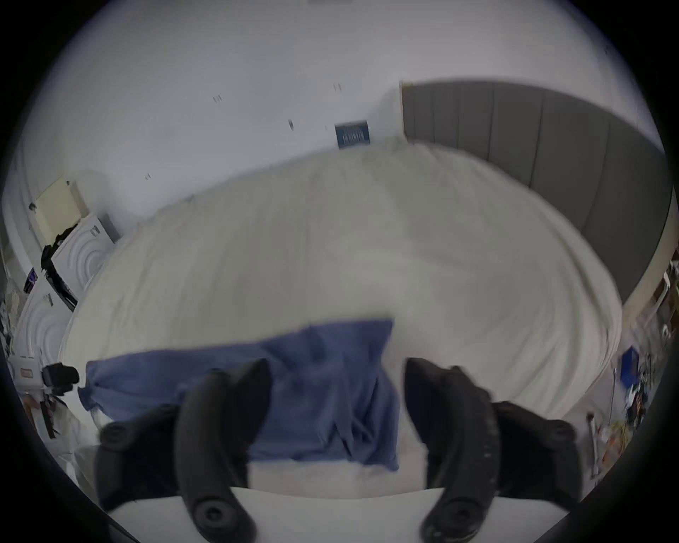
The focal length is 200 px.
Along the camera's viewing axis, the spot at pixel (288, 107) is 30 inches out.
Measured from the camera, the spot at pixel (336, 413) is 6 inches away.
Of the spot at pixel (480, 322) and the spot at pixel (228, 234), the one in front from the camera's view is the spot at pixel (480, 322).
